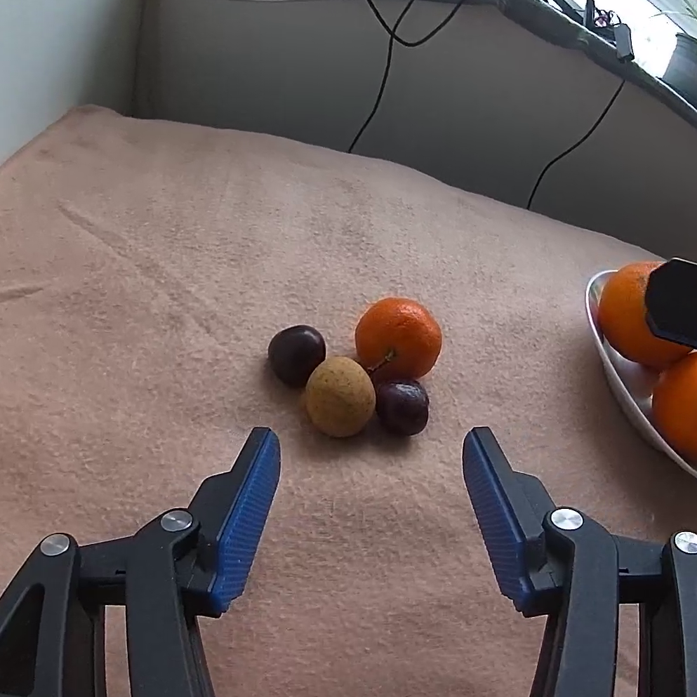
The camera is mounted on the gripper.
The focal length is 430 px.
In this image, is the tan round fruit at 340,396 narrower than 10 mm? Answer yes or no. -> No.
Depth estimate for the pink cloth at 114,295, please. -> 169 mm.
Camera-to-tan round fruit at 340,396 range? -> 154 mm.
